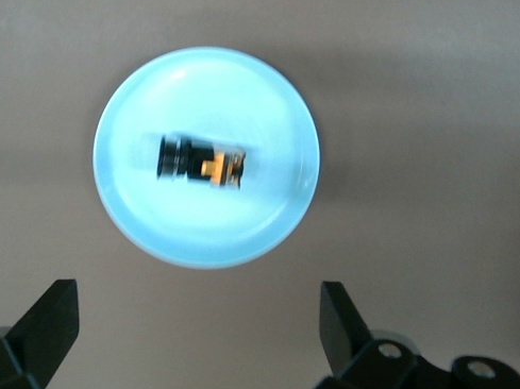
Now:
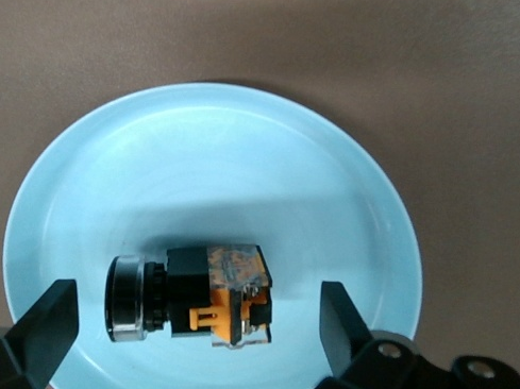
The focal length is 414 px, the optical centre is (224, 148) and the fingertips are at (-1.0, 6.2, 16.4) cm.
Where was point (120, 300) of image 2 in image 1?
[167, 154]
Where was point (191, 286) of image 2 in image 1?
[204, 152]
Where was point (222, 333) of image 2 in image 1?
[216, 180]
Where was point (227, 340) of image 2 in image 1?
[217, 184]
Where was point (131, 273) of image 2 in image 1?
[173, 142]
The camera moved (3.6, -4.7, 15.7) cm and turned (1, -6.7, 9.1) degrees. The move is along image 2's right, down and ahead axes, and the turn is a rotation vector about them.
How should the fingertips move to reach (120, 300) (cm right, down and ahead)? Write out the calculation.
In image 1: (167, 154)
Lens distortion: small
Without the rotation = (167, 154) rotated by (-1, 6.7, -9.1) degrees = (218, 166)
Shift in y = 166 - 300 = -134 px
Pixels from centre = 166 - 148 = 18 px
Depth = (focal length * move down - pixels from centre * move ahead) / shift = (414 * (-4.7) - 18 * 15.7) / (-134) = (-1945.8 - 282.6) / (-134) = -2228.4 / (-134) = 16.6 cm
Right of the camera = (x - centre x) * depth / focal length = (120 - 224) * 16.6 / 414 = -4.2 cm
Down from the camera = (y - centre y) * depth / focal length = (300 - 148) * 16.6 / 414 = 6.1 cm
From the fingertips = (right, down, depth) - fingertips = (-4.2, 6.1, 16.6) - (-1.0, 6.2, 16.4) = (-3.2, -0.1, 0.2) cm
If I closed now, would that point be between the fingertips? maybe
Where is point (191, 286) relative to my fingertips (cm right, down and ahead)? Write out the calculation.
In image 1: (204, 152)
Lens distortion: small
Without the rotation = (204, 152) rotated by (-1, 6.7, -9.1) degrees = (254, 158)
Shift in y = 158 - 286 = -128 px
Pixels from centre = 158 - 148 = 10 px
Depth = (focal length * move down - pixels from centre * move ahead) / shift = (414 * (-4.7) - 10 * 15.7) / (-128) = (-1945.8 - 157) / (-128) = -2102.8 / (-128) = 16.4 cm
Right of the camera = (x - centre x) * depth / focal length = (191 - 224) * 16.4 / 414 = -1.3 cm
Down from the camera = (y - centre y) * depth / focal length = (286 - 148) * 16.4 / 414 = 5.5 cm
From the fingertips = (right, down, depth) - fingertips = (-1.3, 5.5, 16.4) - (-1.0, 6.2, 16.4) = (-0.3, -0.7, 0.0) cm
If I closed now, would that point be between the fingertips? yes
